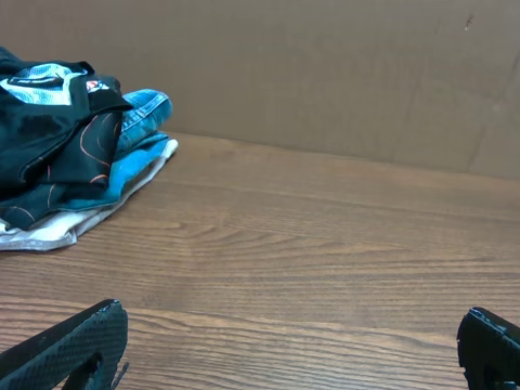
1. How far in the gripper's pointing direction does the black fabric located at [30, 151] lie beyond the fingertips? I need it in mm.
227mm
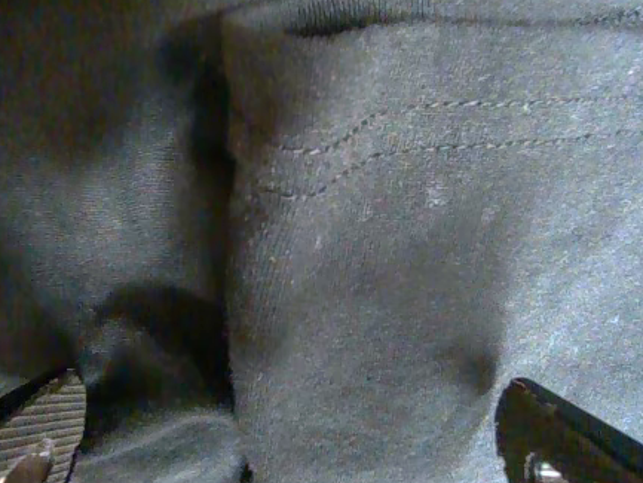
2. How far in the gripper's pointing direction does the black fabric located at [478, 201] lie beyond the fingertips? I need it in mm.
13mm
